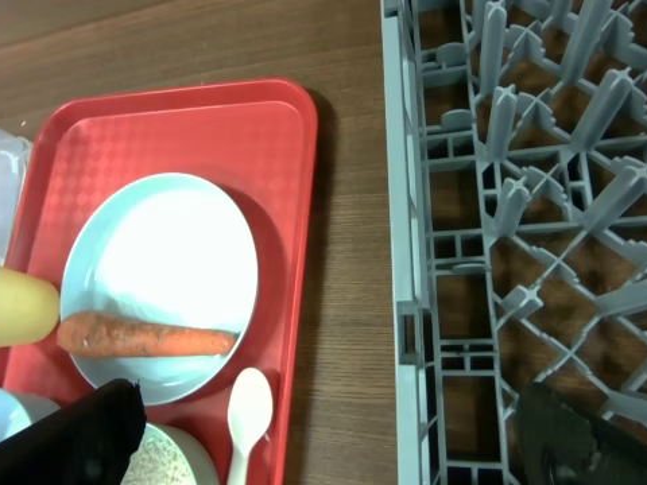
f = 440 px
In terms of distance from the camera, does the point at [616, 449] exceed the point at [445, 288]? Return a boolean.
false
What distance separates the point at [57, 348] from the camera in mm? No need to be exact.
about 385 mm
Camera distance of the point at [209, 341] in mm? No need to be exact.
about 315 mm
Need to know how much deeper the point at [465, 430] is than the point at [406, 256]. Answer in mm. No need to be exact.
about 64 mm
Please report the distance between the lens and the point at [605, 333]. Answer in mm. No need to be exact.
about 262 mm
